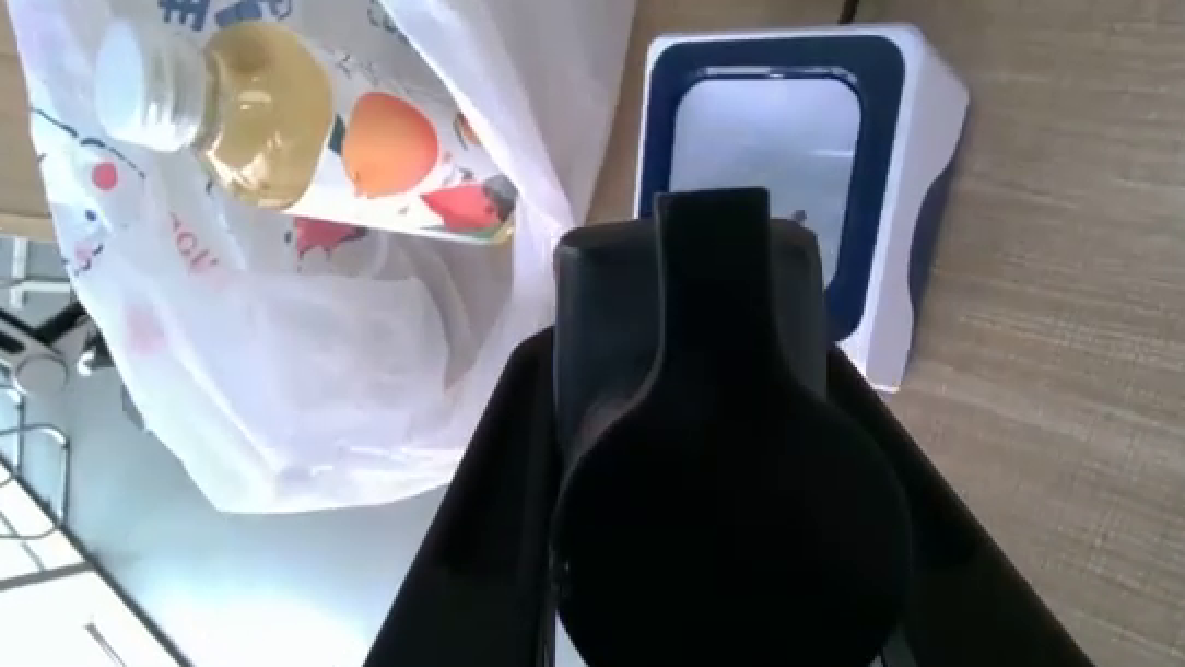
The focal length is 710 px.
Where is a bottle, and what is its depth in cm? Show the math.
Pixel: (333, 138)
Endpoints: (294, 212), (318, 47)
Apparent size = √((318 - 294)² + (212 - 47)²) = 167 px
Physical size ≈ 6.1 cm
Distance = focal length × physical size / apparent size = 710 × 6.1 / 167 = 25.9 cm
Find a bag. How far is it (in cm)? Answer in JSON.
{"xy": [313, 337], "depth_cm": 38.2}
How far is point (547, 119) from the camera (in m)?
0.27
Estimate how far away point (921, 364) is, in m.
0.25
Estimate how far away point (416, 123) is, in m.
0.28
